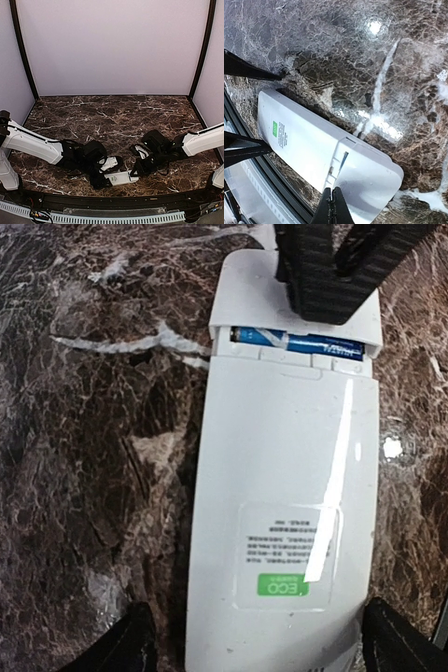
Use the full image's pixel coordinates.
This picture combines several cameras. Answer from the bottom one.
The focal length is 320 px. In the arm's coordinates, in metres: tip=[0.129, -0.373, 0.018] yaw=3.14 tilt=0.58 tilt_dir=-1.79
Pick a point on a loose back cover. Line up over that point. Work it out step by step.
Loose back cover: pixel (241, 295)
Where the gripper would land: (260, 618)
Offset right in the image ≈ -0.006 m
Offset up in the image ≈ 0.103 m
Image right, in the arm's axes = (cos(yaw), sin(yaw)) = (cos(3.14), sin(3.14)) = (-1.000, 0.002)
Image up, in the arm's axes = (-sin(yaw), cos(yaw)) = (-0.002, -1.000)
Move = offset right · image right + offset up · image up = -0.006 · (-1.000, 0.002) + 0.103 · (-0.002, -1.000) = (0.006, -0.103) m
Target = tip + move = (0.129, -0.373) + (0.006, -0.103) = (0.135, -0.476) m
Length of the move = √(0.006² + (-0.103)²) = 0.103 m
Lined up before moving (within 0.02 m)? 0.103 ≥ 0.02, so no
